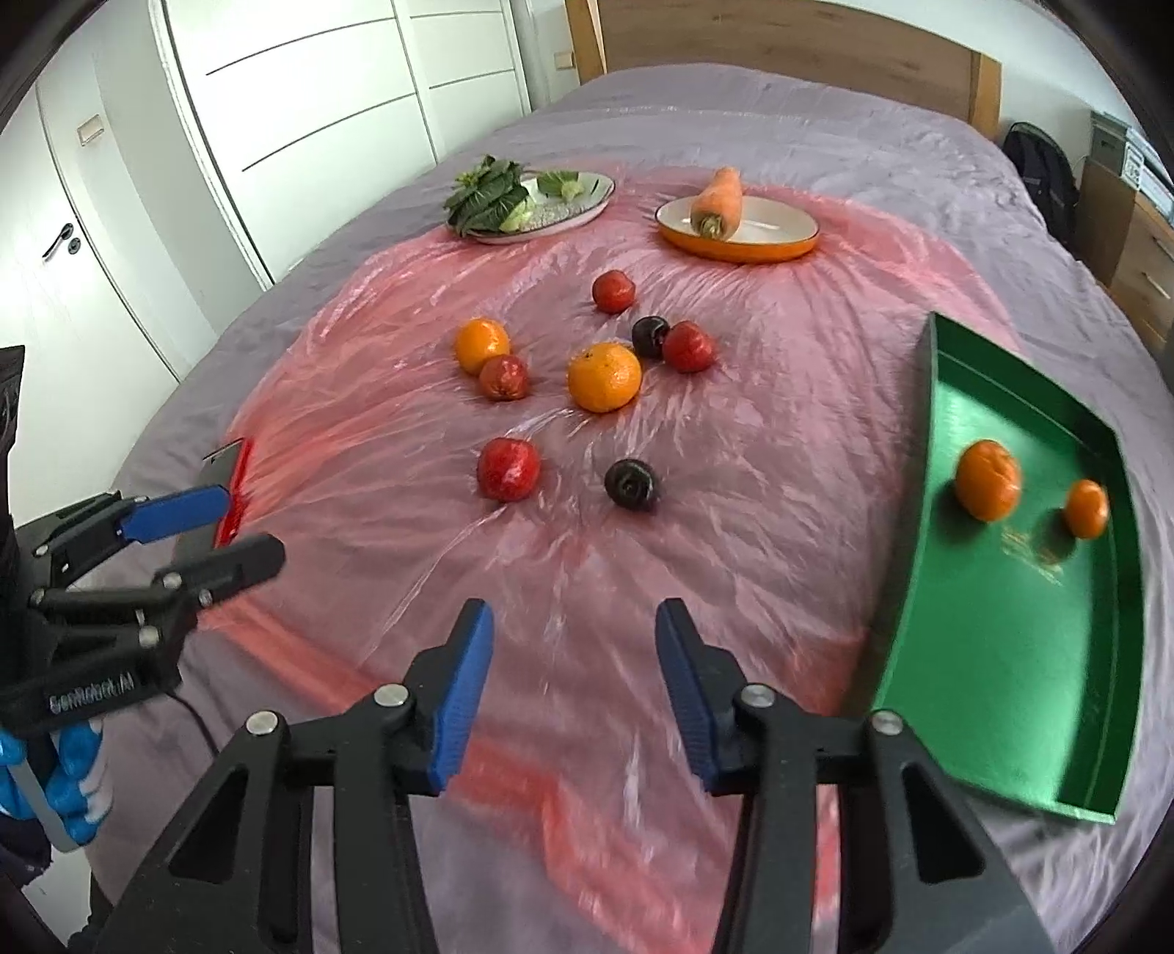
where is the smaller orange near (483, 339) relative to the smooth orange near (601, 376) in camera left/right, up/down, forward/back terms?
3.1in to the left; 1.5in up; 1.6in forward
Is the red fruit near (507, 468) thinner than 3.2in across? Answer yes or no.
yes
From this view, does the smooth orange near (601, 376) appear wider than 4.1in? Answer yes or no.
no
